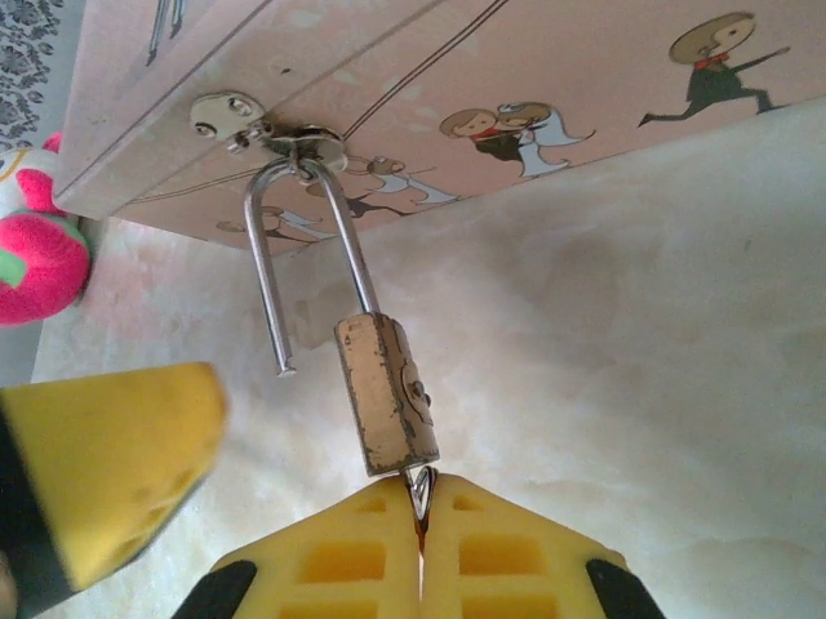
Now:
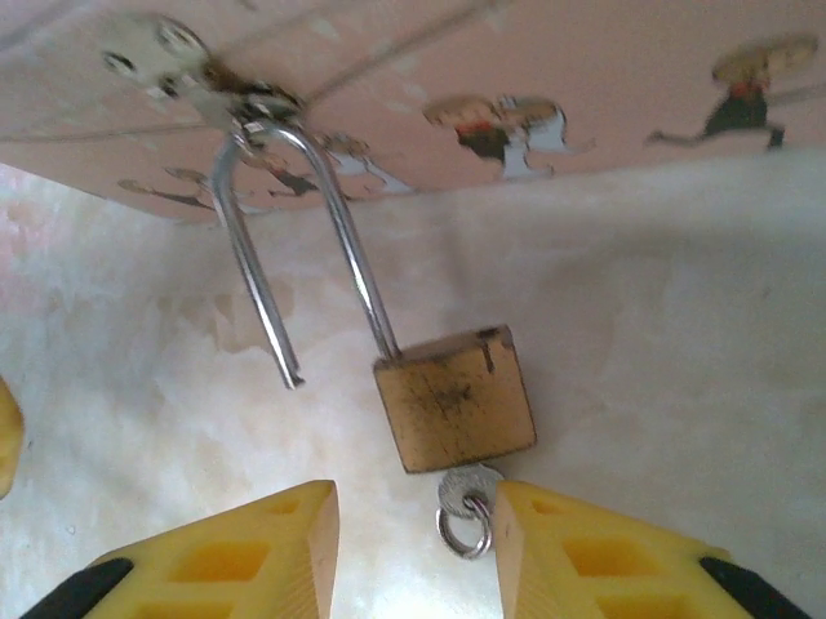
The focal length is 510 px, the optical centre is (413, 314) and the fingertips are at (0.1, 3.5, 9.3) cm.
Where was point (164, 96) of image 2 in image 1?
[240, 149]
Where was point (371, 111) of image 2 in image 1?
[397, 135]
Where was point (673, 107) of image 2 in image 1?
[655, 91]
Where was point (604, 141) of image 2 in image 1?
[604, 129]
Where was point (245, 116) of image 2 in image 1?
[298, 155]
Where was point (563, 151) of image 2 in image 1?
[571, 144]
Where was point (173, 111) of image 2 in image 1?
[248, 160]
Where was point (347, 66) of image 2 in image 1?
[372, 103]
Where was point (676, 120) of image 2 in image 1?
[663, 101]
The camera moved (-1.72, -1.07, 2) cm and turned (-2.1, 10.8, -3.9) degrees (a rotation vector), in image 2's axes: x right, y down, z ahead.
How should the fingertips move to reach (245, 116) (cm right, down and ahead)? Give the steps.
Match in image 1: (298, 155)
Lens distortion: small
Corrected for the turn = (298, 155) rotated by (2.1, -10.8, 3.9) degrees = (202, 112)
Shift in x = 202 - 245 = -43 px
Pixels from centre = 202 - 413 = -211 px
Depth = (focal length * move right - pixels from centre * move ahead) / shift = (510 * (-1.72) - (-211) * 2) / (-43) = (-877.2 - (-422)) / (-43) = -455.2 / (-43) = 10.6 cm
Right of the camera = (x - centre x) * depth / focal length = (245 - 413) * 10.6 / 510 = -3.5 cm
Down from the camera = (y - centre y) * depth / focal length = (116 - 314) * 10.6 / 510 = -4.1 cm
Offset = (right, down, depth) - fingertips = (-3.5, -4.1, 10.6) - (0.1, 3.5, 9.3) = (-3.6, -7.6, 1.3) cm
Would the fingertips close on that exact spot? no
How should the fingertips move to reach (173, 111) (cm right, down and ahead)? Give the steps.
Match in image 1: (248, 160)
Lens distortion: too large to triangulate
Depth by eye ≈ 10.6 cm
Right of the camera = (x - centre x) * depth / focal length = (173 - 413) * 10.6 / 510 = -5.0 cm
Down from the camera = (y - centre y) * depth / focal length = (111 - 314) * 10.6 / 510 = -4.2 cm
Offset = (right, down, depth) - fingertips = (-5.0, -4.2, 10.6) - (0.1, 3.5, 9.3) = (-5.1, -7.7, 1.3) cm
Would the fingertips close on that exact spot? no
